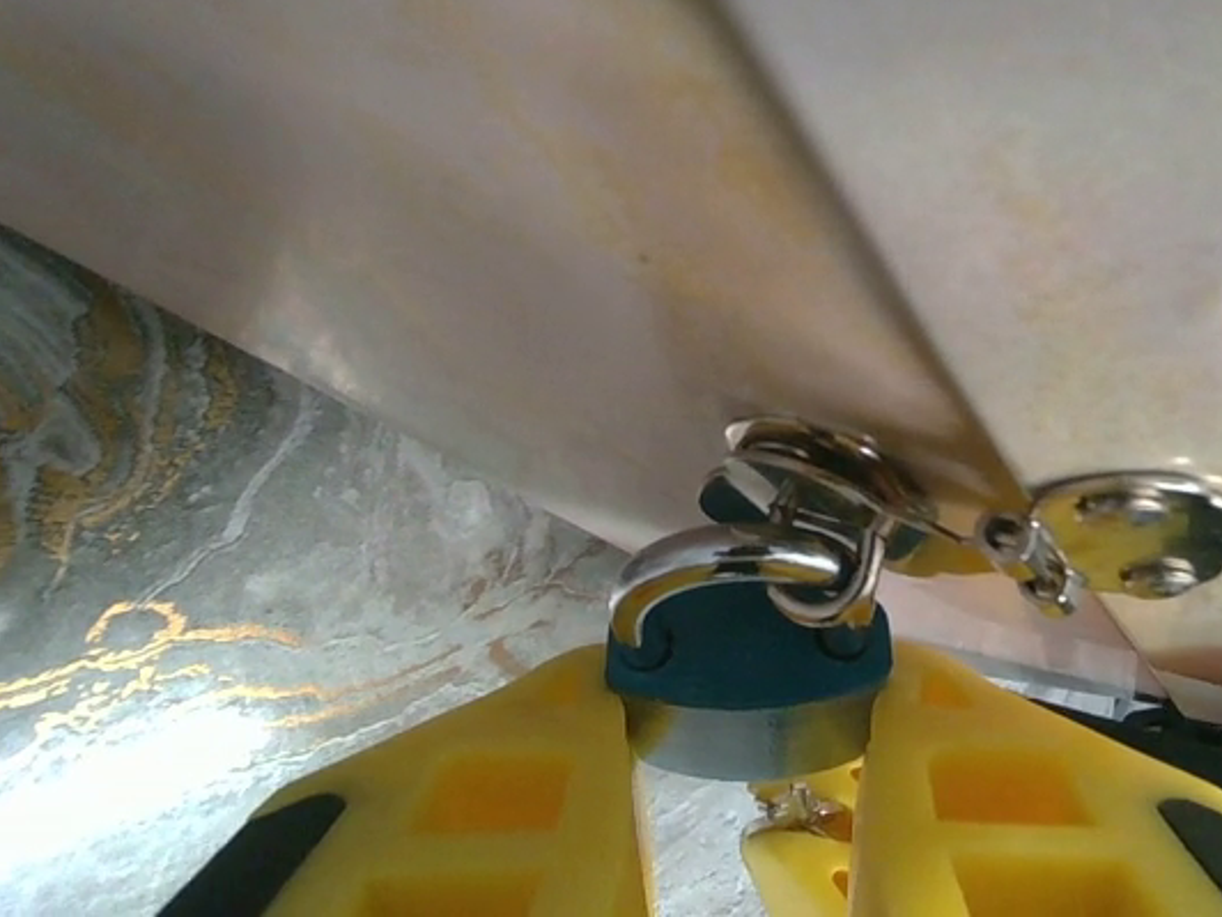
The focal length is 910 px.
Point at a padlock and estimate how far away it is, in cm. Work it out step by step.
Location: (736, 692)
Opposite edges: (607, 652), (890, 652)
Size in the image = 890 - 607 = 283 px
Physical size ≈ 2.6 cm
Depth = focal length * physical size / size in the image = 910 * 2.6 / 283 = 8.4 cm
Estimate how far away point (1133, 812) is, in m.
0.061
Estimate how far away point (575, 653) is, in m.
0.088
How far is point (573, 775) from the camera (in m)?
0.067
